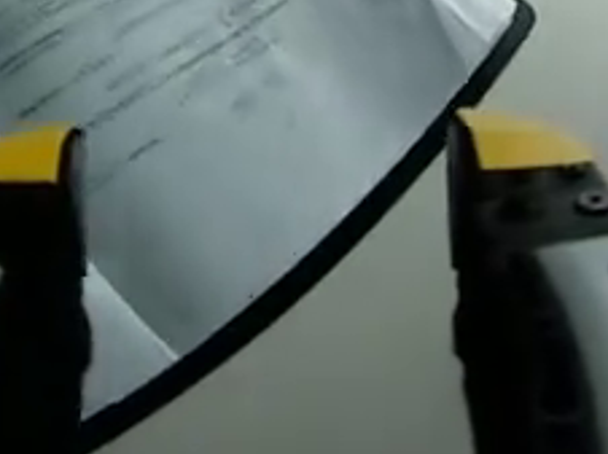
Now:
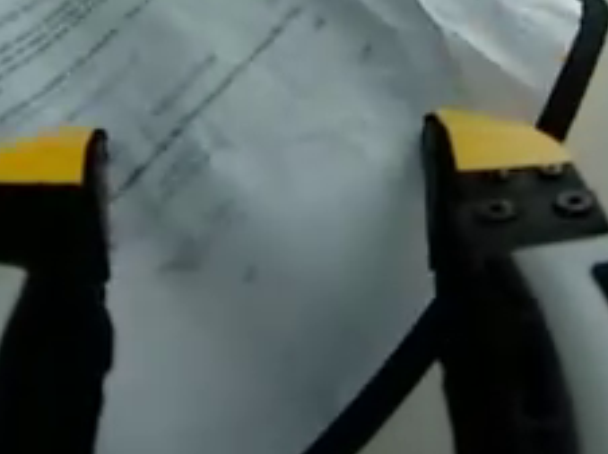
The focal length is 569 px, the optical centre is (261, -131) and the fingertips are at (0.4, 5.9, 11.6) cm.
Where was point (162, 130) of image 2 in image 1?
[235, 24]
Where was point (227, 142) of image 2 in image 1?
[280, 40]
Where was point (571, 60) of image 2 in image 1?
[498, 47]
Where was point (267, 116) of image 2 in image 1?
[305, 32]
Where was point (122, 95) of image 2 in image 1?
out of view
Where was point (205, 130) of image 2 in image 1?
[266, 29]
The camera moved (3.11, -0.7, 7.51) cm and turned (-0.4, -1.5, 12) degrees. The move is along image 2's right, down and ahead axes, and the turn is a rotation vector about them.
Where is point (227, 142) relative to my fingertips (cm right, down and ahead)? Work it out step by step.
Same point in image 1: (280, 40)
Lens distortion: too large to triangulate
Estimated depth ≈ 11.9 cm
Right of the camera ≈ -0.8 cm
Down from the camera ≈ 6.2 cm
From the fingertips = (right, down, depth) - fingertips = (-0.8, 6.2, 11.9) - (0.4, 5.9, 11.6) = (-1.2, 0.3, 0.3) cm
If I closed now, would that point be between the fingertips? yes
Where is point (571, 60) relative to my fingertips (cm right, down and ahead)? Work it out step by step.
Same point in image 1: (498, 47)
Lens distortion: too large to triangulate
Estimated depth ≈ 13.6 cm
Right of the camera ≈ 8.7 cm
Down from the camera ≈ 5.4 cm
From the fingertips = (right, down, depth) - fingertips = (8.7, 5.4, 13.6) - (0.4, 5.9, 11.6) = (8.3, -0.5, 2.0) cm
If I closed now, would that point be between the fingertips? no
